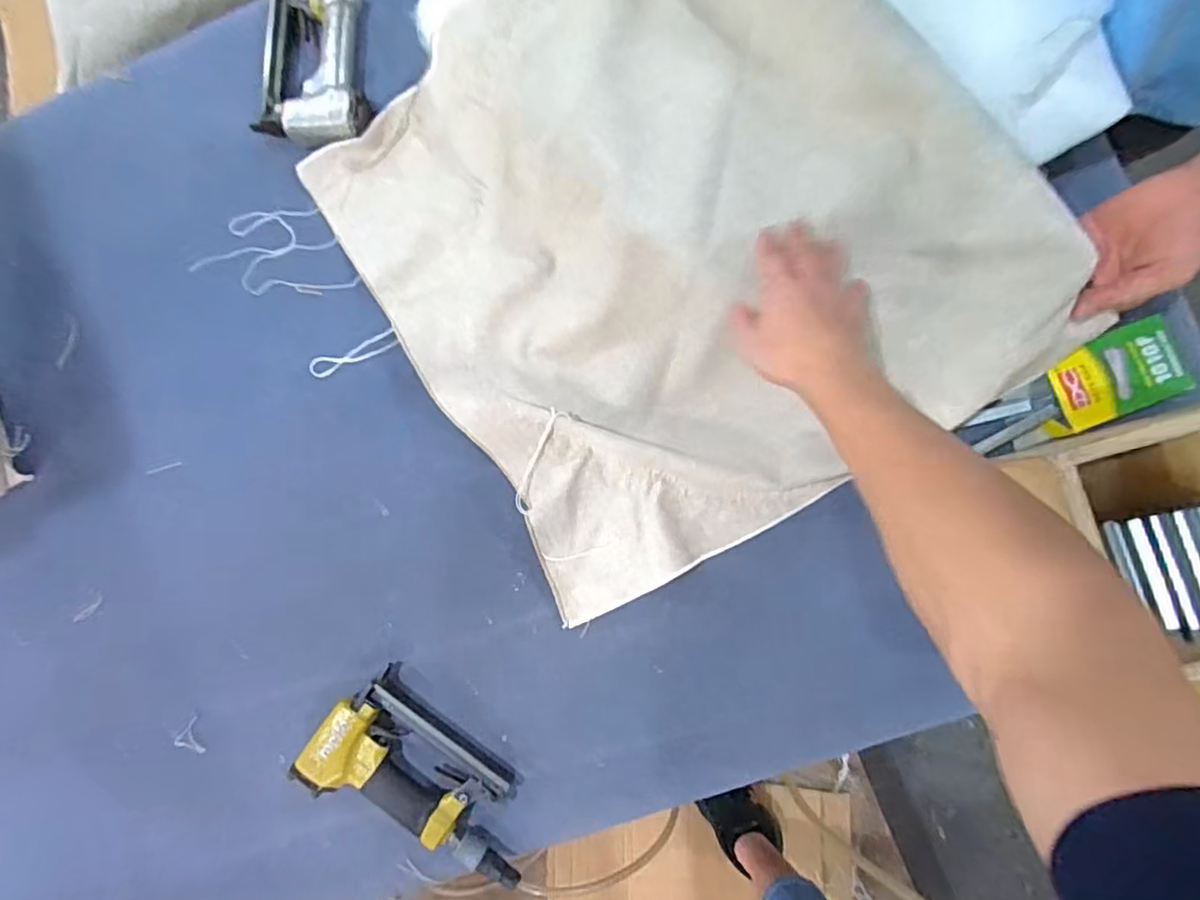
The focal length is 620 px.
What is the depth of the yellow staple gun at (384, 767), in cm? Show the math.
Opposite edges: (313, 733), (520, 881)
Physical size ≈ 26.3 cm
Size in the image = √((520 - 313)² + (881 - 733)²) = 254 px
Distance from the camera = focal length × physical size / size in the image = 620 × 26.3 / 254 = 64.2 cm
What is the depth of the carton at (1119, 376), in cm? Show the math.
Opposite edges: (1045, 430), (1190, 372)
Physical size ≈ 14.3 cm
Size in the image = √((1190 - 1045)² + (430 - 372)²) = 156 px
Distance from the camera = focal length × physical size / size in the image = 620 × 14.3 / 156 = 56.8 cm
